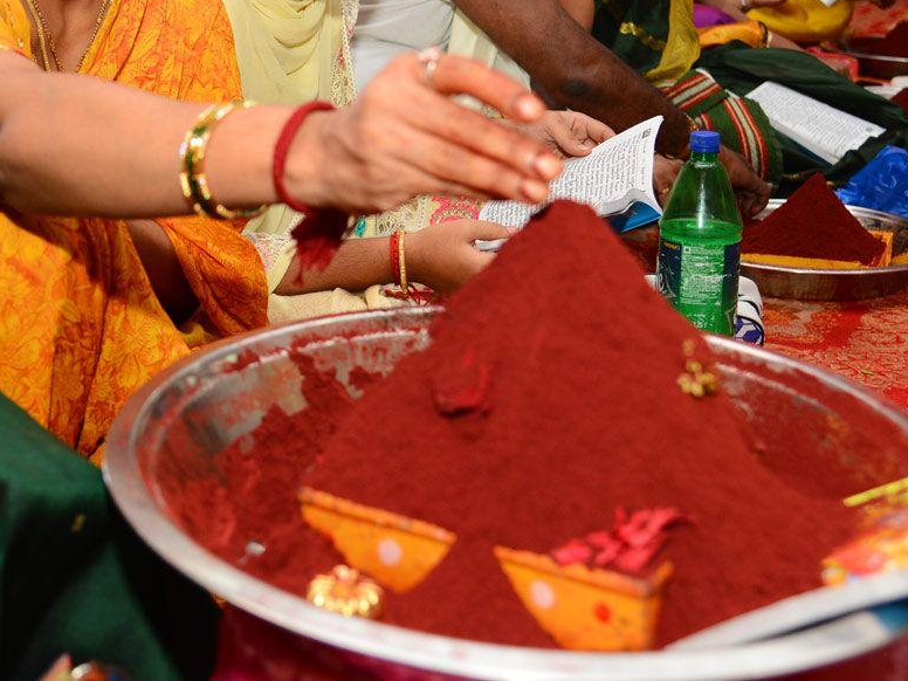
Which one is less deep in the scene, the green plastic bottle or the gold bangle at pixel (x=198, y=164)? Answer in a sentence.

Weighing the green plastic bottle against the gold bangle at pixel (x=198, y=164) for camera distance, the nearer is the gold bangle.

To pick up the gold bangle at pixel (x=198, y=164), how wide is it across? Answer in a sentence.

The width across the gold bangle at pixel (x=198, y=164) works out to 0.2 feet.

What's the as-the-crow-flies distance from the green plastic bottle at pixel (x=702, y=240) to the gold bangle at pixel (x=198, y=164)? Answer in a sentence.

The distance of the green plastic bottle at pixel (x=702, y=240) from the gold bangle at pixel (x=198, y=164) is about 2.1 feet.

